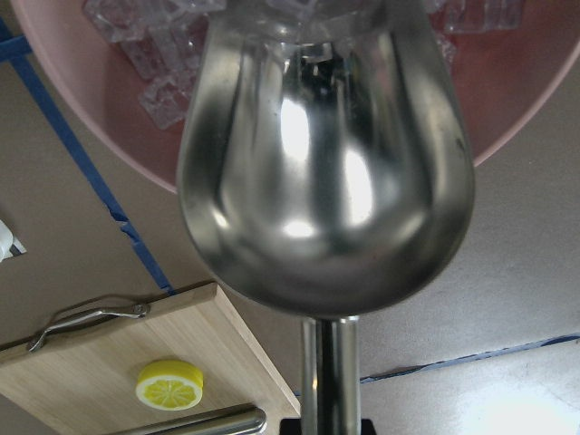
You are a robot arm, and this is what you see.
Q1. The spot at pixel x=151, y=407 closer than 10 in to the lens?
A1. No

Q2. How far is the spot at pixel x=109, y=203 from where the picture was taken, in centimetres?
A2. 29.8

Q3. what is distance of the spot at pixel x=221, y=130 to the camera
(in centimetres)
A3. 11.9

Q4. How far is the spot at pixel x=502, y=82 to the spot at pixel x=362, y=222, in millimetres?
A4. 116

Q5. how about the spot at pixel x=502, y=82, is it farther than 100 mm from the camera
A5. Yes

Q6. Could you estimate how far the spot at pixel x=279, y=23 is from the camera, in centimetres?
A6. 12.1

